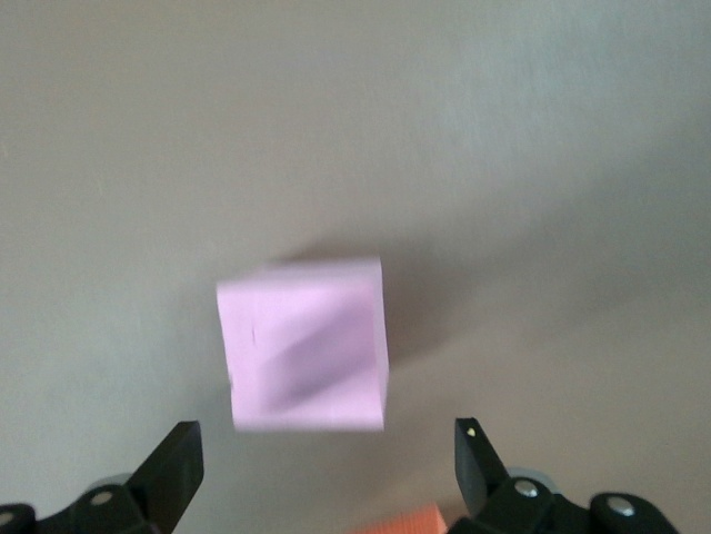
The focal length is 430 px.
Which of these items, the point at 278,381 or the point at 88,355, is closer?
the point at 278,381

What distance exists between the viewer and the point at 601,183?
0.673 ft

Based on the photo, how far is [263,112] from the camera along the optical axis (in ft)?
0.706

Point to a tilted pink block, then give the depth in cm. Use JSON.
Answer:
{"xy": [306, 346], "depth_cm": 17.0}

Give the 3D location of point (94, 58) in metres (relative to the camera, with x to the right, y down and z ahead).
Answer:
(-0.135, -0.108, 0.219)

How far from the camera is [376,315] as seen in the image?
0.169 meters

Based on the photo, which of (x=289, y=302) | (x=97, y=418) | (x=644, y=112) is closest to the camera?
(x=289, y=302)

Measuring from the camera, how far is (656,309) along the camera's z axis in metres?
0.211

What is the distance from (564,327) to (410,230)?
0.303 feet

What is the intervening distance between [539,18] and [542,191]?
0.261 feet

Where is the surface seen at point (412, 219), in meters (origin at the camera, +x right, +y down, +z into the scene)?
(0.027, -0.025, 0.216)

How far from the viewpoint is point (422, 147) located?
0.691 feet

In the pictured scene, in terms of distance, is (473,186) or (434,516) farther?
(434,516)

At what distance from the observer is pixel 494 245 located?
21.4 cm

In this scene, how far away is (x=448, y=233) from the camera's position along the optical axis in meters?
0.216

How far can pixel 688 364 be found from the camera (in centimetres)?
21.4

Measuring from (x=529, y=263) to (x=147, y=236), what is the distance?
0.201m

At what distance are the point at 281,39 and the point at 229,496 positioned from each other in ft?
0.825
